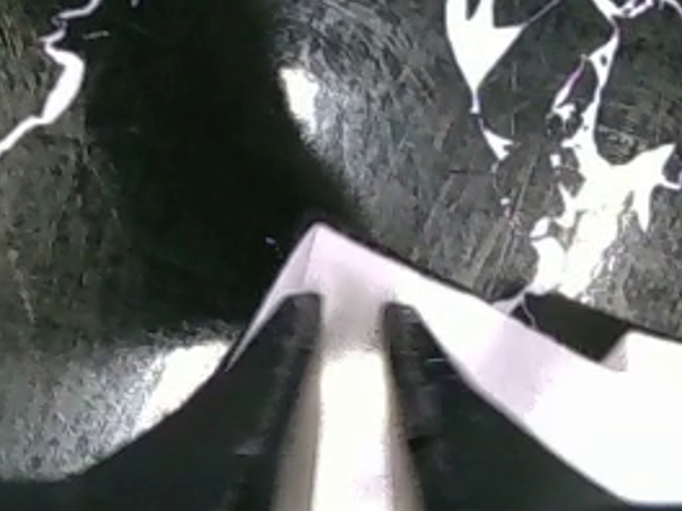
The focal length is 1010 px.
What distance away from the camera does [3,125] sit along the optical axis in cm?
13.2

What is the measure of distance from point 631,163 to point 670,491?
0.07 meters

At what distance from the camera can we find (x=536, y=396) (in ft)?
0.55

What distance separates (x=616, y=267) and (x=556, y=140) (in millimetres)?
26

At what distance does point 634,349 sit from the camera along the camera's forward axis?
0.17 metres

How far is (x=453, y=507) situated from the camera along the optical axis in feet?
0.24

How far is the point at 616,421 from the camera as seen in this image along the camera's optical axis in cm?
17.5

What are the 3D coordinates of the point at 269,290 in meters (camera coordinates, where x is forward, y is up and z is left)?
(0.152, -0.005, 0.011)

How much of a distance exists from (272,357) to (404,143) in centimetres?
4.5

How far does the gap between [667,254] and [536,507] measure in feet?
0.34

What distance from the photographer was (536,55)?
146 mm

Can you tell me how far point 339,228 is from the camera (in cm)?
15.0

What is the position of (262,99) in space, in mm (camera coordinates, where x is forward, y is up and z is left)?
(139, 22, 11)

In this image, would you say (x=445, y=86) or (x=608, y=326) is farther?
(x=608, y=326)

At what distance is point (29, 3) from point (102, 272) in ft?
0.13

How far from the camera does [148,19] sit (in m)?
0.13

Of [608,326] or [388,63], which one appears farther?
[608,326]

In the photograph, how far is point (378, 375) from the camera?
0.524 feet

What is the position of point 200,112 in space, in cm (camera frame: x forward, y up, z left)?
(13.8, 2.0, 1.9)
